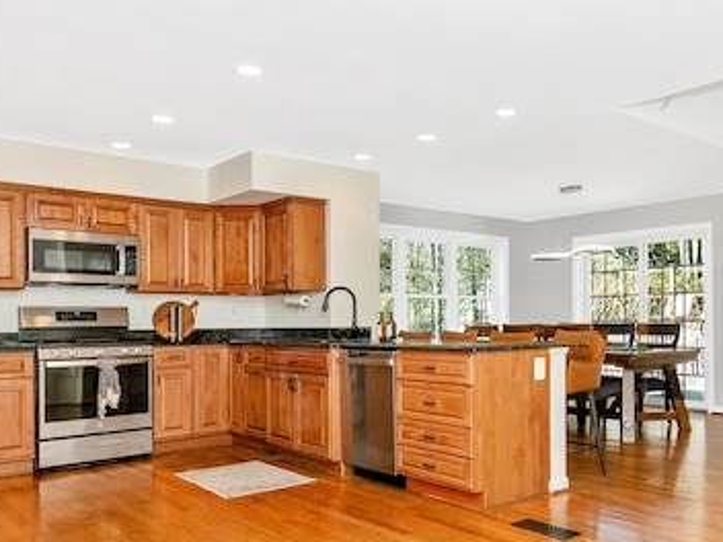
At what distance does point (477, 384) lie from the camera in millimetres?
3727

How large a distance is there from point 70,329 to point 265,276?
5.13 ft

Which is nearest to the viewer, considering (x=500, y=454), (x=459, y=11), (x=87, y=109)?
(x=459, y=11)

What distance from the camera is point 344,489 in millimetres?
4376

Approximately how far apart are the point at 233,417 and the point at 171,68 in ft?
9.95

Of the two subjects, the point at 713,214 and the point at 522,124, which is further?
the point at 713,214

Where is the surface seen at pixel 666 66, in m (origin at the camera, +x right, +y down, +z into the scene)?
(1.63, -1.09, 3.63)

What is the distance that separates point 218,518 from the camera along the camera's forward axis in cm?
382

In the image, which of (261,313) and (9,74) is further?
(261,313)

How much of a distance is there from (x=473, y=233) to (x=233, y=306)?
3.81 m

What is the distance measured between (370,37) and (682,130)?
2911 mm

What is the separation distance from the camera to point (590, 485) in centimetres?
413

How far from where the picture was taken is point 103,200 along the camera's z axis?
5957 millimetres

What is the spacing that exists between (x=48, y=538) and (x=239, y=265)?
3.19 m

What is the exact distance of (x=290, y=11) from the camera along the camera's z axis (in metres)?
3.22

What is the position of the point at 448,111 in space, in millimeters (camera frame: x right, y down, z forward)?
(591, -1041, 4690)

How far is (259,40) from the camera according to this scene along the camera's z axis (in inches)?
141

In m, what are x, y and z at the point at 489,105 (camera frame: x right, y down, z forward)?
(0.83, -1.05, 4.51)

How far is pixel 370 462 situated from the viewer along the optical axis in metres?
4.52

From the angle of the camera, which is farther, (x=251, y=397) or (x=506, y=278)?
(x=506, y=278)

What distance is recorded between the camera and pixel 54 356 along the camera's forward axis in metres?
5.28

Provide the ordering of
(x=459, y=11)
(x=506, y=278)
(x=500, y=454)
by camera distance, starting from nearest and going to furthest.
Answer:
1. (x=459, y=11)
2. (x=500, y=454)
3. (x=506, y=278)

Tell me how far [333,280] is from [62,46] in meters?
2.88
